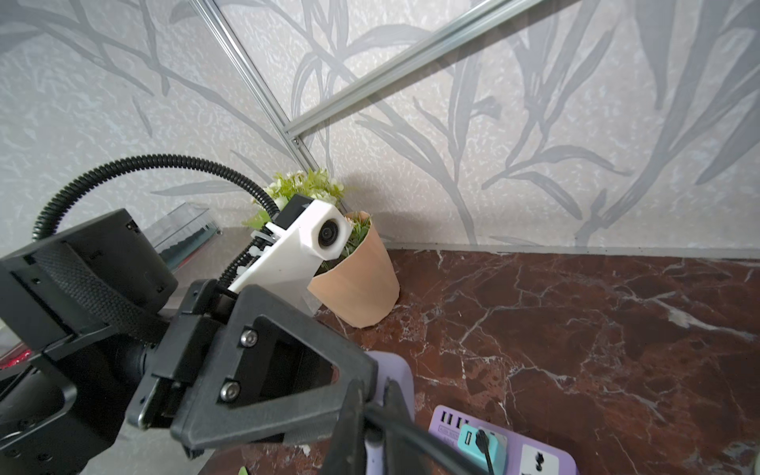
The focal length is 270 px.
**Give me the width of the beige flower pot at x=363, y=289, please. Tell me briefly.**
Around 0.155 m across.

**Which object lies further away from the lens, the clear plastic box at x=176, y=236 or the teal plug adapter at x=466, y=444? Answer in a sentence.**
The clear plastic box is deeper.

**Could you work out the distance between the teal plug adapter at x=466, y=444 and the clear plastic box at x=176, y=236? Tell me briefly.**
0.567 m

